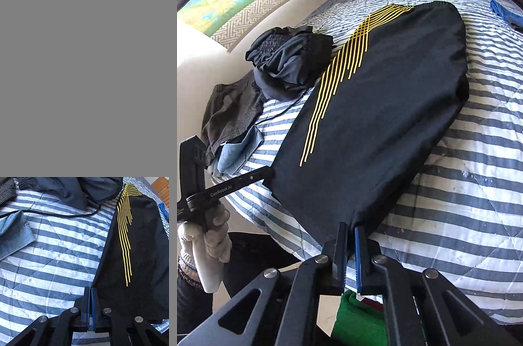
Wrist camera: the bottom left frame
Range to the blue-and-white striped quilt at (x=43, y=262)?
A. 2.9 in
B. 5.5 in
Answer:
B.
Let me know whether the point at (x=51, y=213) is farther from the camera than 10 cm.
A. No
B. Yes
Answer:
B.
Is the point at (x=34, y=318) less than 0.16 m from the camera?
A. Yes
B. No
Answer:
A.
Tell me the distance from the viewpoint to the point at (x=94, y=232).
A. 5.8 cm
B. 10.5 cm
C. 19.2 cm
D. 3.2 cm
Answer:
C.
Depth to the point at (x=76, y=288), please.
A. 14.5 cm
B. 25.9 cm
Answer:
A.
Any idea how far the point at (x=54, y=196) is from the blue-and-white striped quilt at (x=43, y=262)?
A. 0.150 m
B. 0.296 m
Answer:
A.
